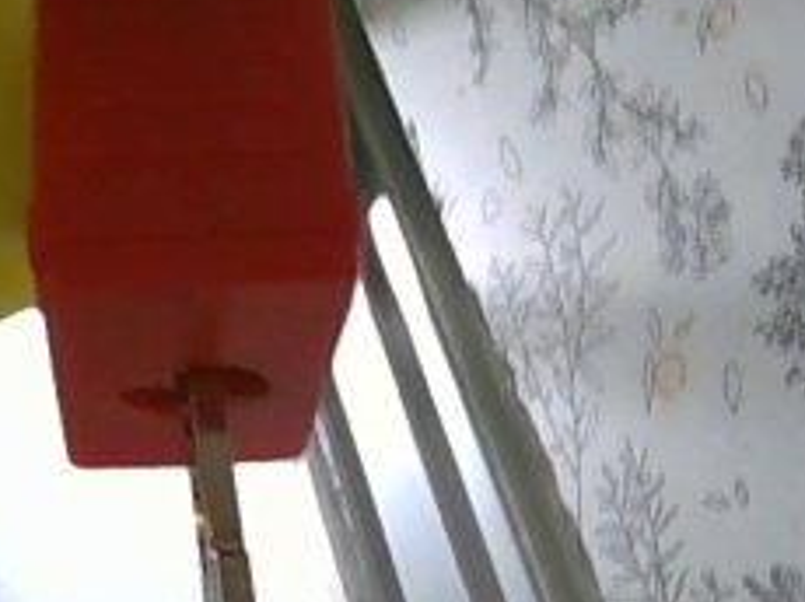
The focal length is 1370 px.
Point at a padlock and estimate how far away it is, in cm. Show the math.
Location: (194, 194)
Opposite edges: (28, 229), (353, 182)
Apparent size = sqrt((353 - 28)^2 + (229 - 182)^2) = 328 px
Physical size ≈ 2.0 cm
Distance from the camera = focal length * physical size / apparent size = 1370 * 2.0 / 328 = 8.4 cm
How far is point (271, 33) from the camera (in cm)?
8.8
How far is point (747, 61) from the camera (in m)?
0.239
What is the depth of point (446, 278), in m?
0.304
